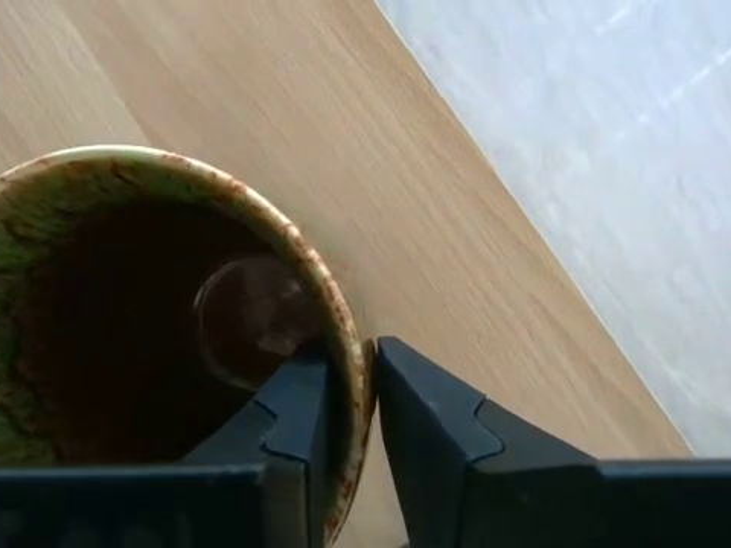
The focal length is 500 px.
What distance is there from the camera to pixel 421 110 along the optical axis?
19.9 cm

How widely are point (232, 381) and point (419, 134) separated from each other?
0.12 m

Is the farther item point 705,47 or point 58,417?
point 705,47

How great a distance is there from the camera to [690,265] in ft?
0.79

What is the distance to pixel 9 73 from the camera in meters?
0.21

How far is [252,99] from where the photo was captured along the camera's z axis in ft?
0.66

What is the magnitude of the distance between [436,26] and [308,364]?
20.9cm

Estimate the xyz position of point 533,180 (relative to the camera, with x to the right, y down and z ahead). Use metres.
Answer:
(0.078, -0.044, 0.242)

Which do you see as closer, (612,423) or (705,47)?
(612,423)

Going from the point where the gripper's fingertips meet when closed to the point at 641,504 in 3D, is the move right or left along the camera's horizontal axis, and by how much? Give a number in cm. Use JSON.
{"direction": "right", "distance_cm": 2.0}

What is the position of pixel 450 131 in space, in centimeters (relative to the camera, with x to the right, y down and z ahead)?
(3.3, -5.6, 19.9)

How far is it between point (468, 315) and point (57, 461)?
5.85 inches

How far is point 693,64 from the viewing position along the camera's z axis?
23.6cm

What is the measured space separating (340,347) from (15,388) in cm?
7.9

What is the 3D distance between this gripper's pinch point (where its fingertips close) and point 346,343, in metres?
0.03

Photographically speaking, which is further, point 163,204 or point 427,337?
point 427,337

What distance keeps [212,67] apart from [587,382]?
19.8 centimetres

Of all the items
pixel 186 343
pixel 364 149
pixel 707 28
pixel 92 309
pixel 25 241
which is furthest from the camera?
pixel 707 28

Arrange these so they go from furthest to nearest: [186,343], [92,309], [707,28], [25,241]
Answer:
[707,28] > [186,343] > [92,309] > [25,241]

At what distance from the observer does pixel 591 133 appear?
24.0 centimetres

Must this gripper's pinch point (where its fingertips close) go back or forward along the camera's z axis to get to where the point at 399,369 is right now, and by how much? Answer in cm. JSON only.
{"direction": "back", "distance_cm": 2.0}

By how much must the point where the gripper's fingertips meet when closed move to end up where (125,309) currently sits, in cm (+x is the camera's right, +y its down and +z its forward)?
(-6.8, -0.8, 2.5)

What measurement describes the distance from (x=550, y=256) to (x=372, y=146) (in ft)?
0.27

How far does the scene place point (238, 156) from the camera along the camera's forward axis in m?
0.20

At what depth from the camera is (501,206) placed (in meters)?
0.20

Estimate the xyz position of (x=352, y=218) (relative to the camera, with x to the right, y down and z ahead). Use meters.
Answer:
(-0.006, -0.023, 0.202)

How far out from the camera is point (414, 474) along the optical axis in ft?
0.27
